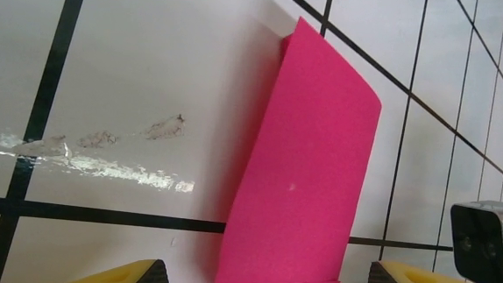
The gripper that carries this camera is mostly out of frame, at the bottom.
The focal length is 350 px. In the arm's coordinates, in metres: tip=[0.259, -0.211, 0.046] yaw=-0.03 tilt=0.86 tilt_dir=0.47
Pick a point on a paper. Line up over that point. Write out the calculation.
Paper: pixel (291, 218)
Spot straight below the gripper: (189, 241)
Offset right in the picture ≈ 0.046 m
Offset up in the picture ≈ 0.000 m
Picture right, in the arm's axes = (cos(yaw), sin(yaw)) = (cos(-0.03), sin(-0.03)) = (1.000, -0.030)
Picture up, in the arm's axes = (-sin(yaw), cos(yaw)) = (0.030, 1.000)
Move = offset right * picture right + offset up * picture up = 0.046 * (1.000, -0.030) + 0.000 * (0.030, 1.000) = (0.046, -0.001) m
New position = tip + move = (0.259, -0.211) + (0.046, -0.001) = (0.305, -0.212) m
Distance to move = sqrt(0.046^2 + (-0.001)^2) = 0.046 m
Lined up to begin with (within 0.02 m)? 0.046 >= 0.02, so no
